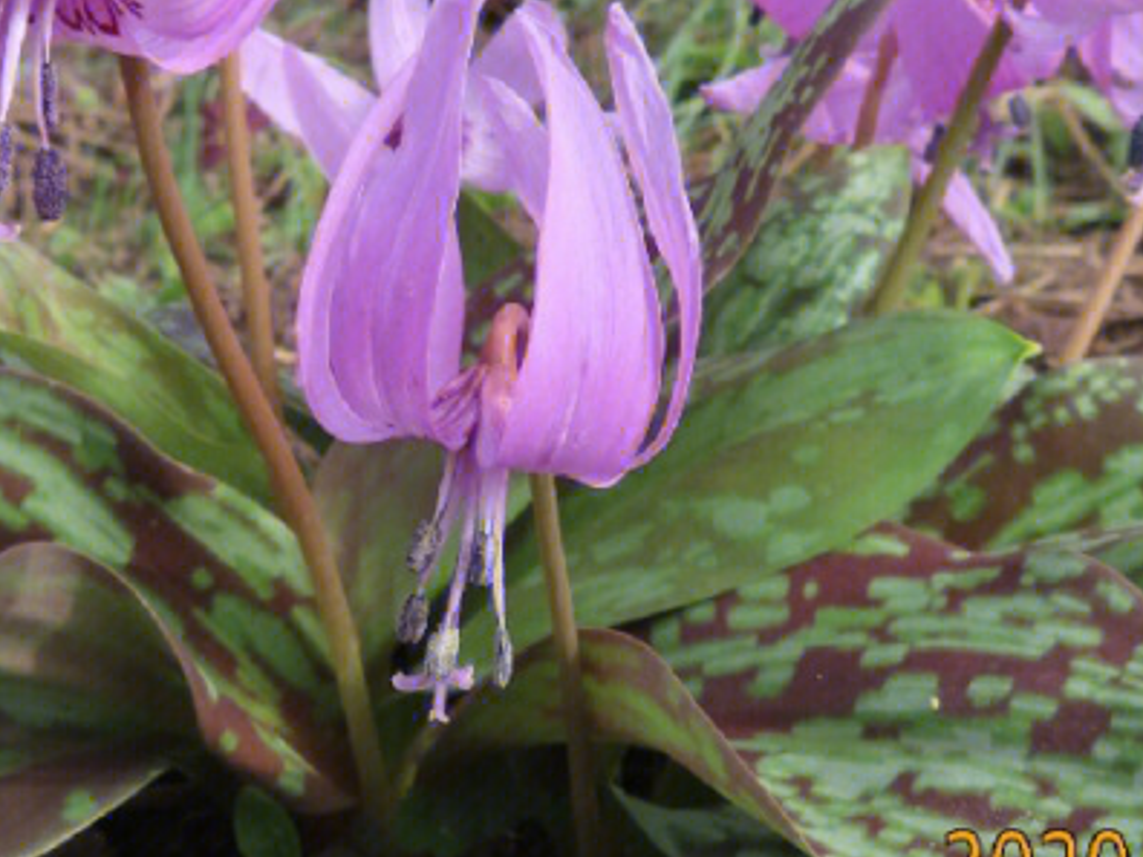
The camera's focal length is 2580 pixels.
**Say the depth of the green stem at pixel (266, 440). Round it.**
About 27 centimeters.

